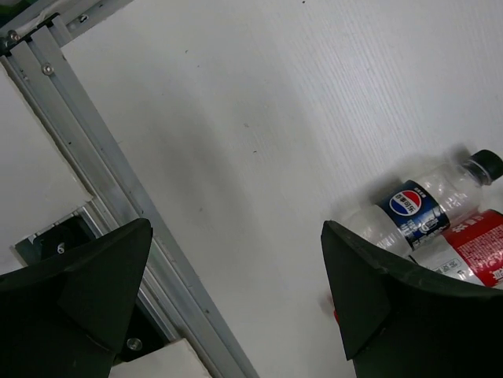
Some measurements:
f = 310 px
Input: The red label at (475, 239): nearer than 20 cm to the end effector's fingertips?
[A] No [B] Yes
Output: [A] No
